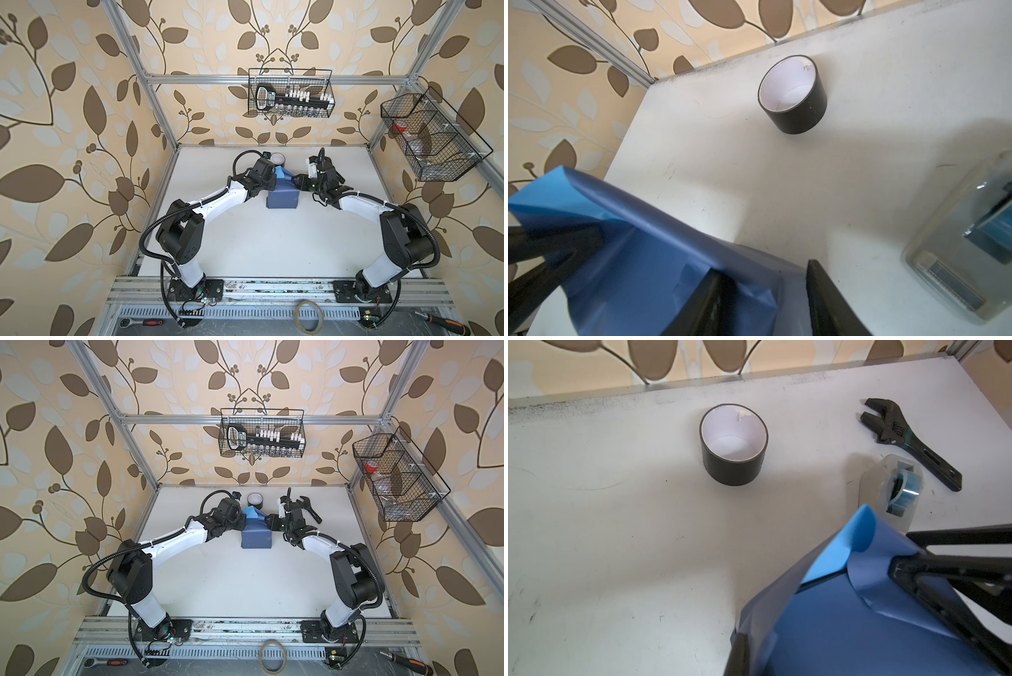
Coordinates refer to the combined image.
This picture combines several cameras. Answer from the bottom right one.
What lateral correction lines the TCP up with the black wrench near (911, 440)? [millimeters]
right by 267

Gripper needs to go left or right to reach the black tape roll near (733, 444)?
left

How far up or down in the gripper frame must the TCP shift to be aligned with the black wrench near (911, 440)? [millimeters]
up by 54

fingertips to the black wrench near (911, 440), forward component along the gripper's pointing direction only? [millimeters] Just the number.
299

how much further does the gripper need to advance to be level with the black tape roll near (733, 444)
[millimeters] Just the number.
260

What vertical correction in the tool frame aligns the tool tip with the black tape roll near (733, 444)? [millimeters]
up by 52

